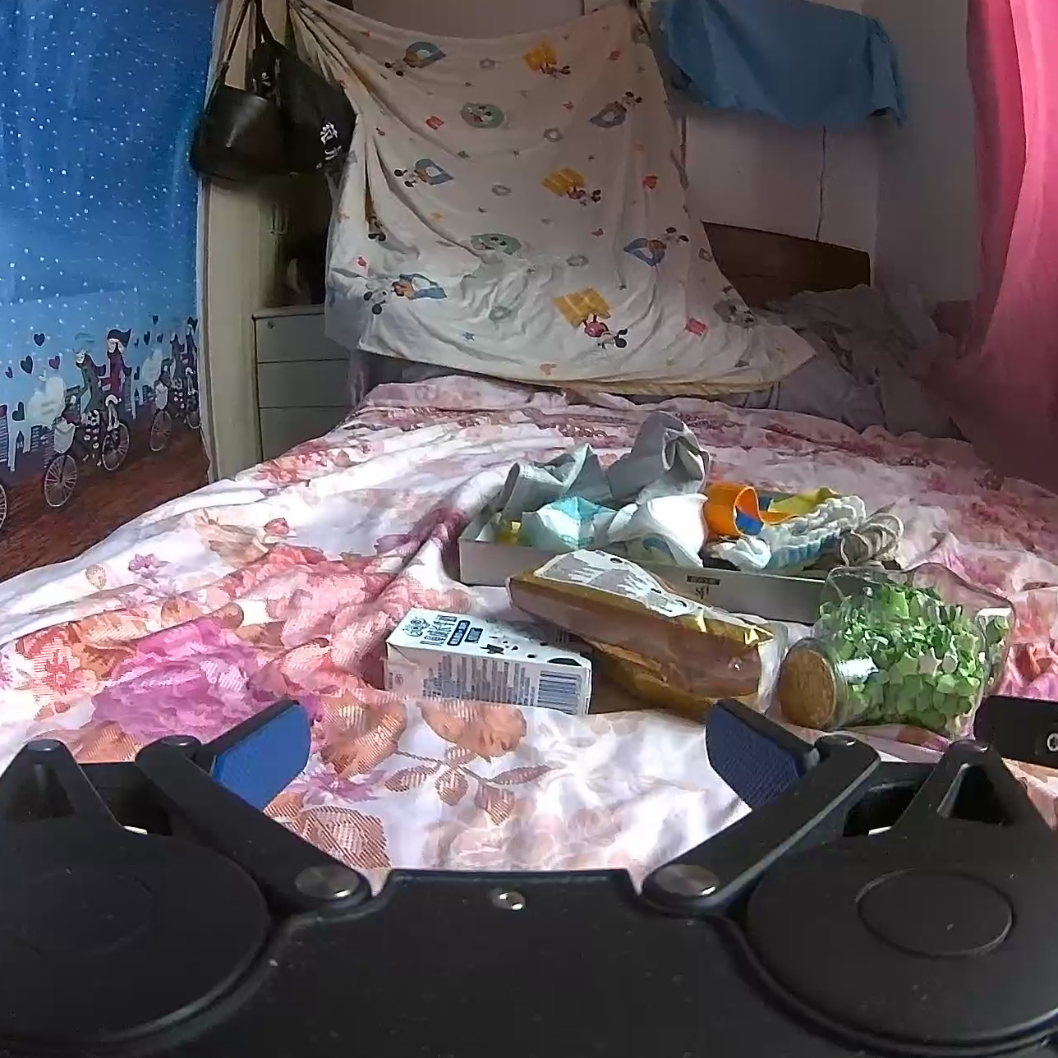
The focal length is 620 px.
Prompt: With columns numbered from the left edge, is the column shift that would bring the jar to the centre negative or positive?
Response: negative

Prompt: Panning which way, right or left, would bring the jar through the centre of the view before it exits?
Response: right

